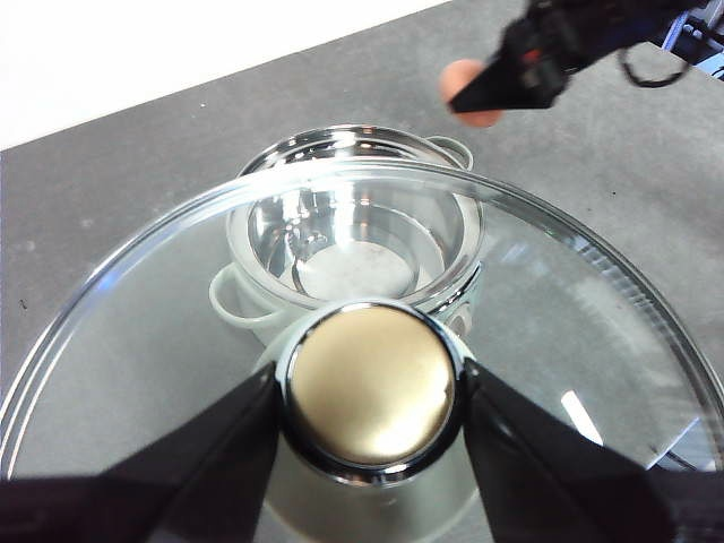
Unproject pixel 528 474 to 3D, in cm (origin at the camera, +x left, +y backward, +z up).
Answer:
(-2.6, -8.6, -3.4)

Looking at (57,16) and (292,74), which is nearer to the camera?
(57,16)

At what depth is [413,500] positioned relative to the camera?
4.73 inches

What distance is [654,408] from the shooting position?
0.502 meters

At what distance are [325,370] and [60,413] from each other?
1.569 feet

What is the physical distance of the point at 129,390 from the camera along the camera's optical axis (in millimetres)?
501

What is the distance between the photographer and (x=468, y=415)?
0.115 meters

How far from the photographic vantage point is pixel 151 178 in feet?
2.246

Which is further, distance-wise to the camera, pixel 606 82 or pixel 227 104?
pixel 606 82

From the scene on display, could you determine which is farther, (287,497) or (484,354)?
(484,354)

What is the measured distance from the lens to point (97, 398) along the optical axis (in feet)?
1.624

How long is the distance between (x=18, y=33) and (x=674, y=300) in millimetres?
838

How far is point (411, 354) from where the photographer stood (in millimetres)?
116

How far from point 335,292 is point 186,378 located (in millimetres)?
191

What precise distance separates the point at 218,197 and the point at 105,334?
41.5 cm

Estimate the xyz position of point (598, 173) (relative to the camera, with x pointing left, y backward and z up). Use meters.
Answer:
(-0.314, -0.709, 0.136)

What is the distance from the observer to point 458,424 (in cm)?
11.5
